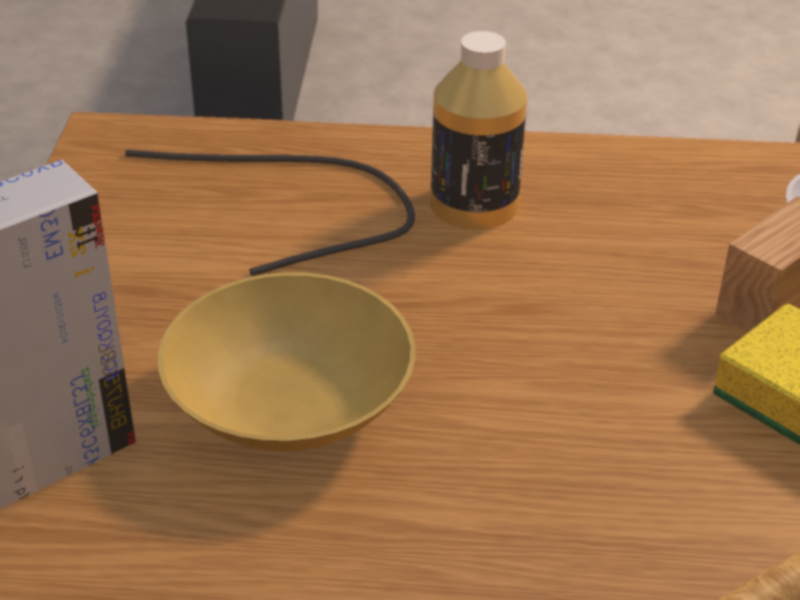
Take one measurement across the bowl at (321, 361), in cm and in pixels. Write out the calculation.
Physical span ≈ 15.0 cm
Edge pixels: (158, 361), (414, 361)
Span in the image = 414 − 158 = 256 px
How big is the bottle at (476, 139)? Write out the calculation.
Physical span ≈ 14.0 cm
Edge pixels: (470, 228), (485, 31)
Span in the image = √((485 − 470)² + (228 − 31)²) = 198 px
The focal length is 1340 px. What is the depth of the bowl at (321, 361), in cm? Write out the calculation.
Depth = focal length × physical span / span in the image = 1340 × 15.0 / 256 = 78.5 cm
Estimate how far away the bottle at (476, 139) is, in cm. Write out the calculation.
Depth = focal length × physical span / span in the image = 1340 × 14.0 / 198 = 94.7 cm
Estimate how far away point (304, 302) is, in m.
0.853
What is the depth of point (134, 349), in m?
0.856
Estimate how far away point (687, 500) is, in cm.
75.9
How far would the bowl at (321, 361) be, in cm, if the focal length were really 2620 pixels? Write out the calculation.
Depth = focal length × physical span / span in the image = 2620 × 15.0 / 256 = 153.5 cm
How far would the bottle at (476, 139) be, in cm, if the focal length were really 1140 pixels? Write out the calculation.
Depth = focal length × physical span / span in the image = 1140 × 14.0 / 198 = 80.6 cm
